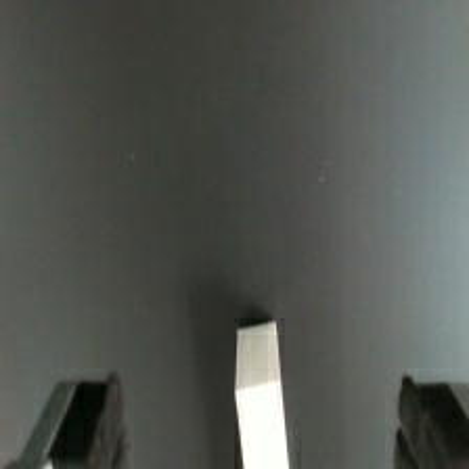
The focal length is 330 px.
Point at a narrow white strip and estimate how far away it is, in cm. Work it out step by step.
Location: (256, 398)
Opposite edges: (235, 398), (281, 394)
Apparent size = √((281 − 235)² + (398 − 394)²) = 46 px
Real size ≈ 2.1 cm
Depth = focal length × real size / apparent size = 330 × 2.1 / 46 = 15.1 cm
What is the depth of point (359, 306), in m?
0.173
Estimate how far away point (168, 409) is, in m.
0.191
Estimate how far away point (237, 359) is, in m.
0.165
